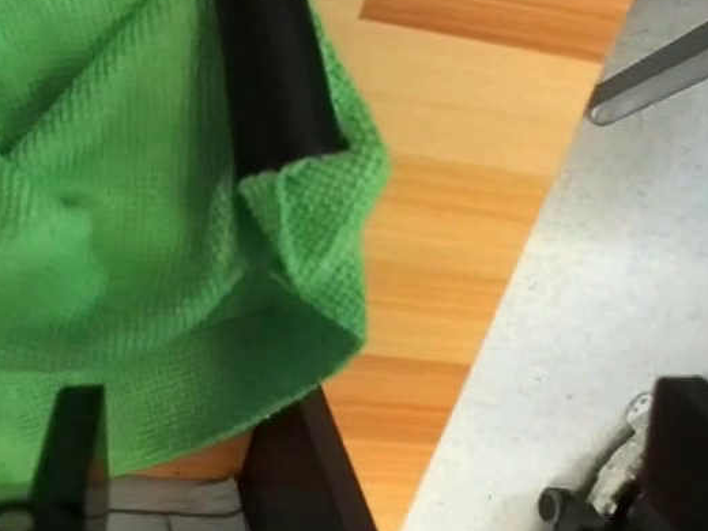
<question>Compute the depth difference, pixel <625, 501> minus pixel <57, 18>. (Unit: m)</question>
<answer>Estimated 0.989 meters.</answer>
<question>Need to know the nearer one: the wooden countertop at <478, 108> or pixel <576, 305>. If something is missing from the image, reply "not visible".</question>
<answer>The wooden countertop at <478, 108>, I think.</answer>
